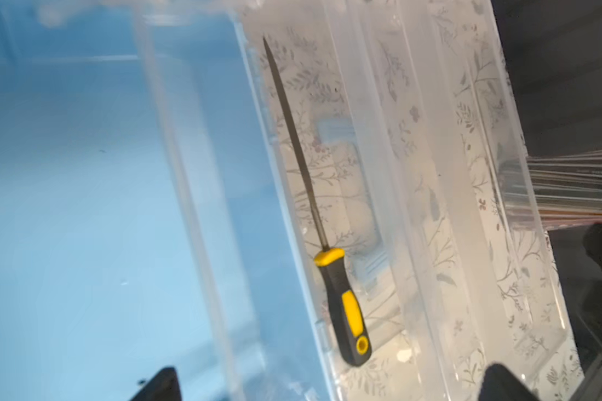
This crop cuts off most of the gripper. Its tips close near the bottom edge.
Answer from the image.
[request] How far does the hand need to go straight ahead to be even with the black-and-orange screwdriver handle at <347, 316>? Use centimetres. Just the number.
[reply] 8.3
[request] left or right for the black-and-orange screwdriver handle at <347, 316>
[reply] right
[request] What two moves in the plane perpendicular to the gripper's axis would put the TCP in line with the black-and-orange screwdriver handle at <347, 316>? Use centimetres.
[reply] 1.0 right, 6.3 down
